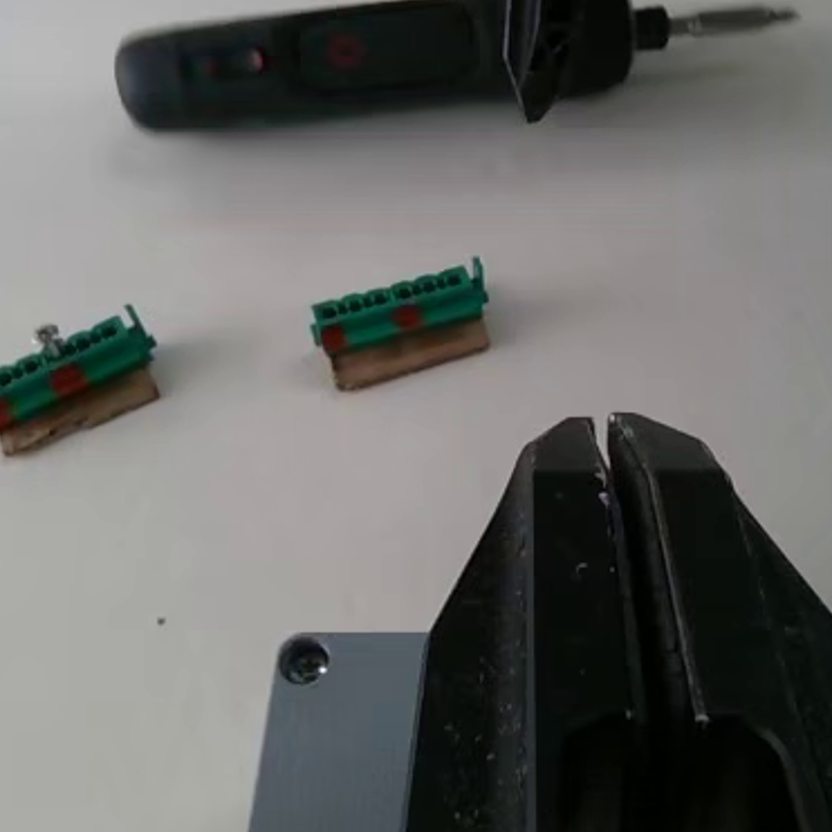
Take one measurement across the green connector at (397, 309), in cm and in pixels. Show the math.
Actual span ≈ 4.9 cm
Edges: (312, 334), (482, 286)
Apparent span = sqrt((482 - 312)^2 + (334 - 286)^2) = 177 px
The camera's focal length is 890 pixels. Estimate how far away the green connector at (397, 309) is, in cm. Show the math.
Distance = focal length * actual span / apparent span = 890 * 4.9 / 177 = 24.6 cm
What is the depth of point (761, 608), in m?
0.07
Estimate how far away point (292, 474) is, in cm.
23.3
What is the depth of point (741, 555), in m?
0.07
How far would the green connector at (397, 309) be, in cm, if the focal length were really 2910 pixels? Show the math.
Distance = focal length * actual span / apparent span = 2910 * 4.9 / 177 = 80.6 cm
